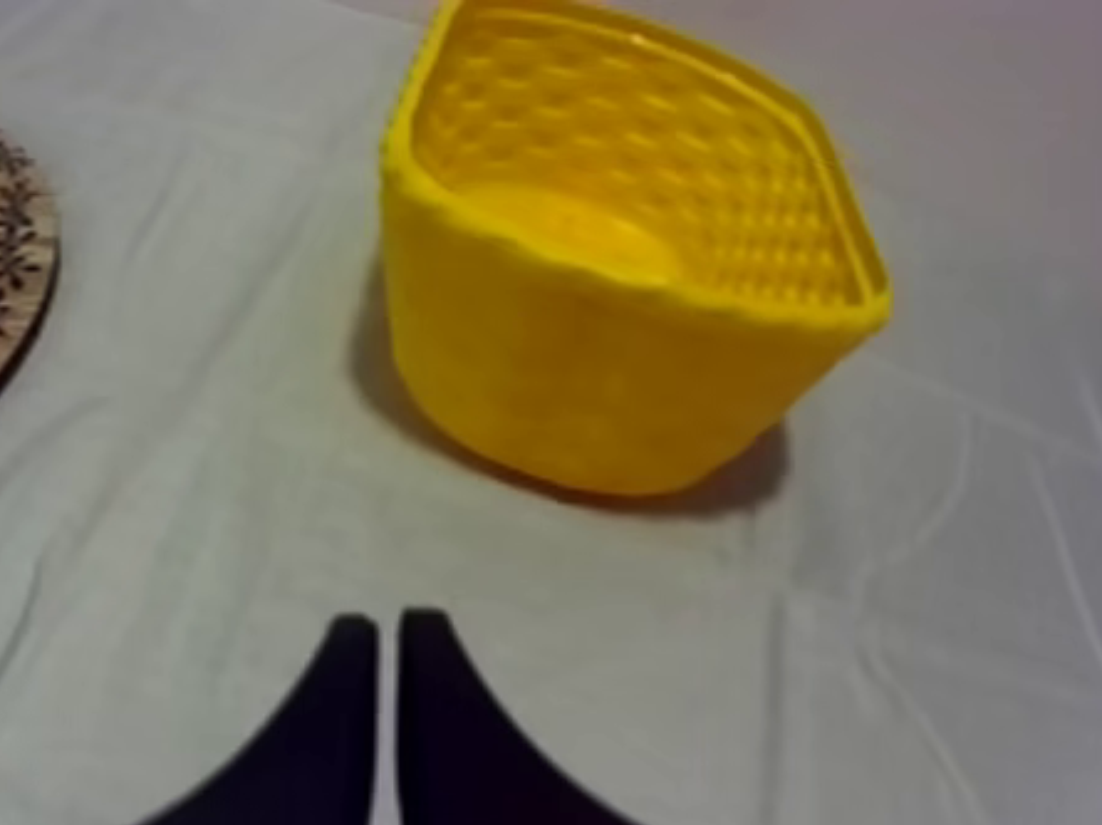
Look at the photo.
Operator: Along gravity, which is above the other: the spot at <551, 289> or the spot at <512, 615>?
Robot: the spot at <551, 289>
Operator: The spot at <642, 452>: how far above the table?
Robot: 3.6 cm
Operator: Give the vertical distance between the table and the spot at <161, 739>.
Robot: 0.0 cm
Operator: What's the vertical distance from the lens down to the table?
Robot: 25.9 cm
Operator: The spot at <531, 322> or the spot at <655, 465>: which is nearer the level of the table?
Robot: the spot at <655, 465>
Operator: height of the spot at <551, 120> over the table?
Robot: 4.7 cm
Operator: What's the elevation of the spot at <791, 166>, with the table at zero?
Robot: 8.1 cm
